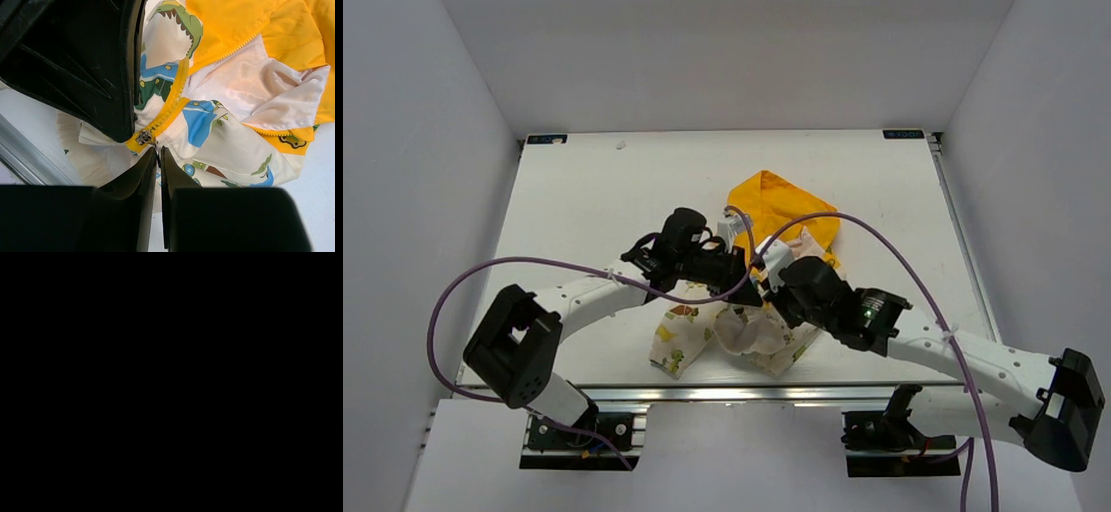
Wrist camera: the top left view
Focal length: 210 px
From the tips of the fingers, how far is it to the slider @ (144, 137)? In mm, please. roughly 17 millimeters
